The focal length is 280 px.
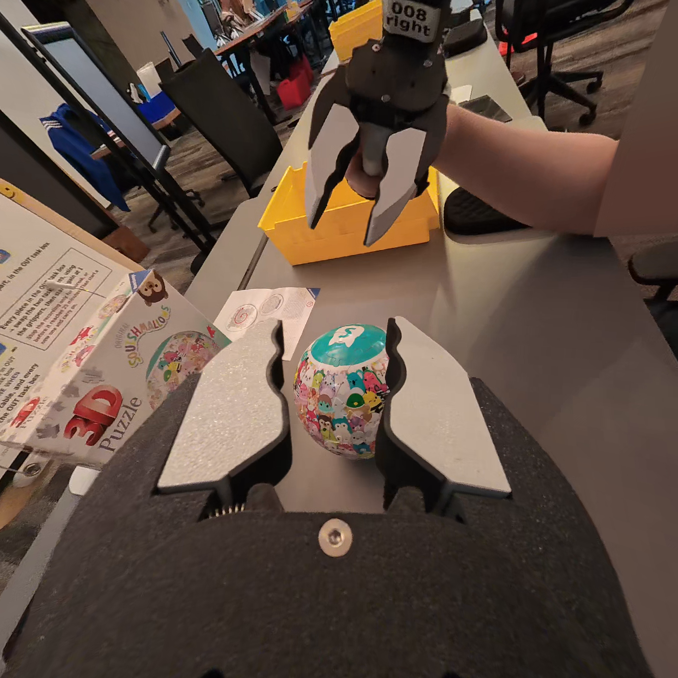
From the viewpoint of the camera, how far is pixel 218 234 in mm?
2472

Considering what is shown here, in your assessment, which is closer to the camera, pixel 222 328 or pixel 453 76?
pixel 222 328

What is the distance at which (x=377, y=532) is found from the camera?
1.98 inches

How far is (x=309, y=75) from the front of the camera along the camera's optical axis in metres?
4.196

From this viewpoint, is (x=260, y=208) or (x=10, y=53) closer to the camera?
(x=260, y=208)

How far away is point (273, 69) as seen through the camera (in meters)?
4.531

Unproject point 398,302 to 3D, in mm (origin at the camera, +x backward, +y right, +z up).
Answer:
(-421, 88, 55)

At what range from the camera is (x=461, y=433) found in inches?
2.88

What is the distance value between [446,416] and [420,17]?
26.0 centimetres

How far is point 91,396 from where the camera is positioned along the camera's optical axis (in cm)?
25.5

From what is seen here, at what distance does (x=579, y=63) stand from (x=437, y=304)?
9.636 feet

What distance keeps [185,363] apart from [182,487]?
327 mm

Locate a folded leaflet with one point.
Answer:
[271,311]

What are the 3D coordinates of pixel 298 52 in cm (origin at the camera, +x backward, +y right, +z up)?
(-419.5, -59.6, 422.1)

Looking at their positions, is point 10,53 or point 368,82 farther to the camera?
point 10,53

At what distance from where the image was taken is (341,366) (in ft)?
0.750

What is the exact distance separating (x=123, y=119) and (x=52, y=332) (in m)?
0.768

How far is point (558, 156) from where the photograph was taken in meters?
0.293

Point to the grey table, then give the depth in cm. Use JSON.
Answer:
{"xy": [477, 311], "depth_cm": 36.6}

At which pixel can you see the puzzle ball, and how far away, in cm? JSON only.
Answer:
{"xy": [339, 396], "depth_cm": 22.2}
